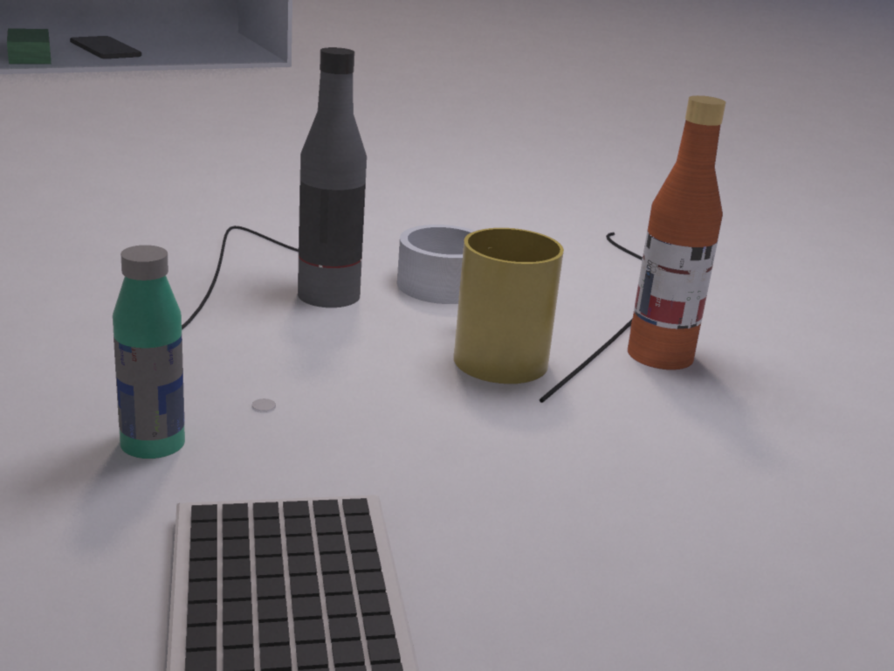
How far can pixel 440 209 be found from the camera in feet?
4.212

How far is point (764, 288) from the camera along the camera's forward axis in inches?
44.64

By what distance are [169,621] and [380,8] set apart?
2238 millimetres

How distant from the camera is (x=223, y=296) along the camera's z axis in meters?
1.006

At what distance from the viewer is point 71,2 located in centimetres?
197.9

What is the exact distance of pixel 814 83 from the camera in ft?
7.164

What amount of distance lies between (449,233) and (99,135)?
615mm

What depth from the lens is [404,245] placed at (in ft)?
3.382

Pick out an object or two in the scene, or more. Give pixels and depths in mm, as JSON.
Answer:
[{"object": "mug", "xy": [507, 304], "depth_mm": 861}]

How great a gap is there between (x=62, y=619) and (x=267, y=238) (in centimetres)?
60.7

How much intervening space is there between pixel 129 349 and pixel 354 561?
0.703ft

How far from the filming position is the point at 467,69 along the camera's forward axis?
2.035 metres

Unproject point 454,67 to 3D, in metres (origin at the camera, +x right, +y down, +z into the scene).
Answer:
(0.014, -0.509, 2.040)

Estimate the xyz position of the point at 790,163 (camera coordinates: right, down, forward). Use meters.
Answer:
(0.513, -0.256, 1.601)

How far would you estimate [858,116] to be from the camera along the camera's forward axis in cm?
193.4

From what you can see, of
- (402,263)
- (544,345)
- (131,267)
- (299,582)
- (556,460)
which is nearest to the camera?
(299,582)

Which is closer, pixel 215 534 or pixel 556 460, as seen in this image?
pixel 215 534

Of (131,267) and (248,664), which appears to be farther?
(131,267)
